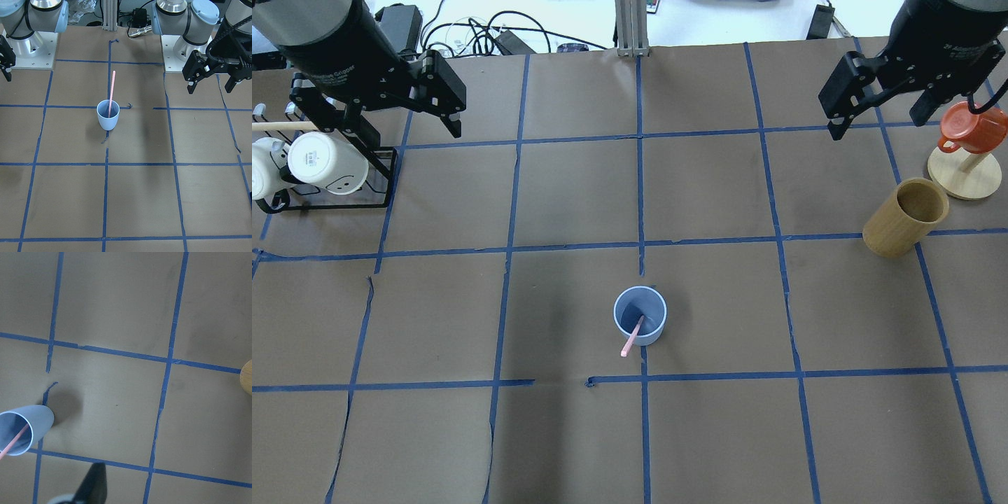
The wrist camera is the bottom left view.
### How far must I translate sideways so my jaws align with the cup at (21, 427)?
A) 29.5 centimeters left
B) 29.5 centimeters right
A

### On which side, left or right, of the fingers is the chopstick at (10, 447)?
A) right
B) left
B

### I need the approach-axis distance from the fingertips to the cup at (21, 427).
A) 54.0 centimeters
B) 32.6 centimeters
B

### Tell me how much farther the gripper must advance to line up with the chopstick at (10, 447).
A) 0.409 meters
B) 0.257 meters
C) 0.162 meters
B

